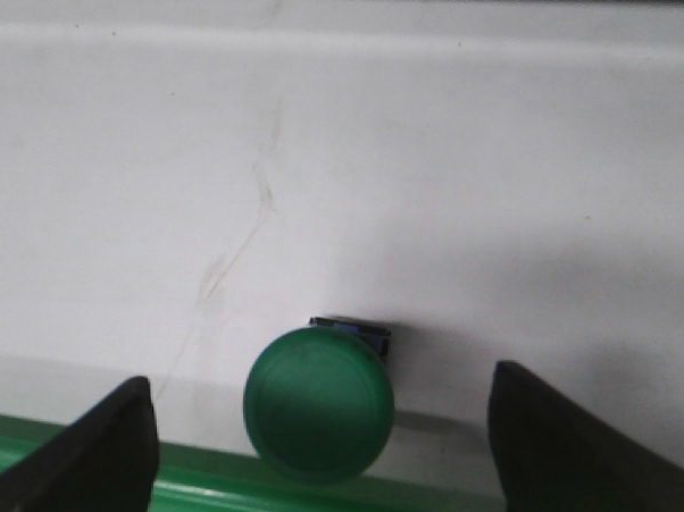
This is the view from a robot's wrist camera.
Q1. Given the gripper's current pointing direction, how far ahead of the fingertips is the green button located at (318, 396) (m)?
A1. 0.023

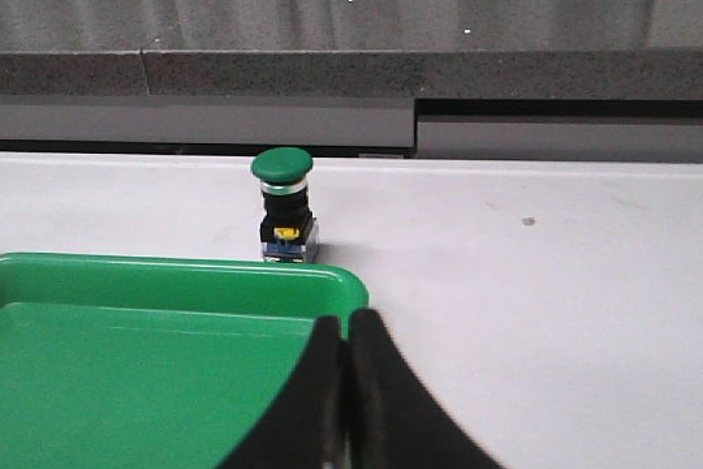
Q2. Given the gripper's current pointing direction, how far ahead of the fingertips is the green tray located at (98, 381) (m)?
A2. 0.188

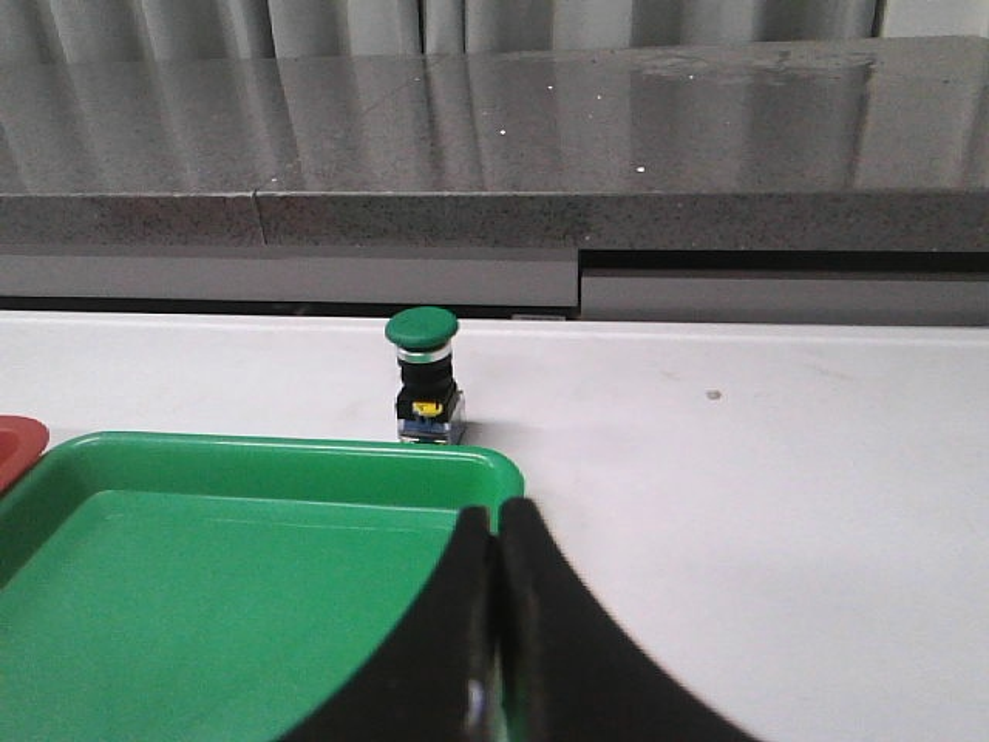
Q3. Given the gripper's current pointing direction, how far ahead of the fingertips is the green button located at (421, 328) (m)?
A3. 0.269

